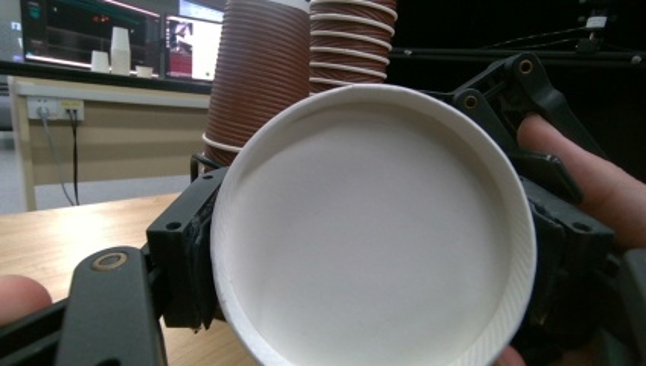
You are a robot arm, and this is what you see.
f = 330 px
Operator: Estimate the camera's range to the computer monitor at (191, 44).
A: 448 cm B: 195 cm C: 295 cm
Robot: B
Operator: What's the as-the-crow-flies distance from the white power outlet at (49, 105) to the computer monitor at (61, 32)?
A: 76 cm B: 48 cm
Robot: B
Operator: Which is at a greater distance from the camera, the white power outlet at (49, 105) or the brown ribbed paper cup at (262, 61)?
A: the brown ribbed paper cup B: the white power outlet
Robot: B
